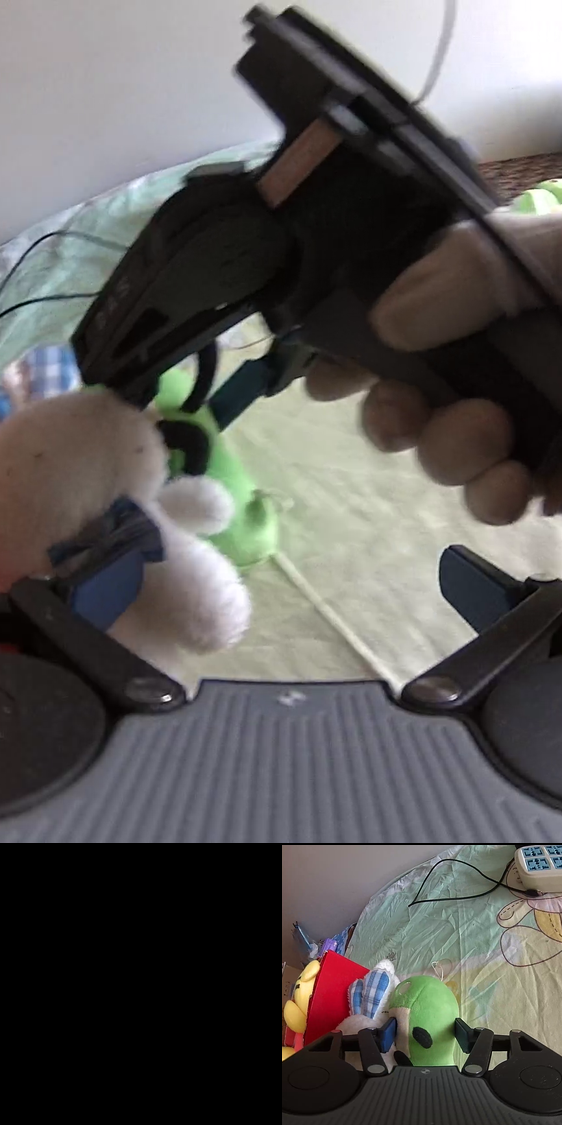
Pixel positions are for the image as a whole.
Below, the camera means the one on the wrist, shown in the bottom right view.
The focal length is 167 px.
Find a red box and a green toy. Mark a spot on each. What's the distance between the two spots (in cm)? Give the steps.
Red box: pixel (335, 996), depth ≈ 19.6 cm
Green toy: pixel (426, 1005), depth ≈ 11.5 cm
Offset across the image ≈ 12.1 cm
Depth offset = 19.6 − 11.5 = 8.1 cm
Distance = √(offset across the image² + depth offset²) = √(12.1² + 8.1²) = 14.6 cm
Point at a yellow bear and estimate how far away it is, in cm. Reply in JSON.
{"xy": [300, 996], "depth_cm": 16.6}
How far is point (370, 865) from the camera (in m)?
0.423
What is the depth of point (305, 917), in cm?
71.4
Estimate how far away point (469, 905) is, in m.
0.237
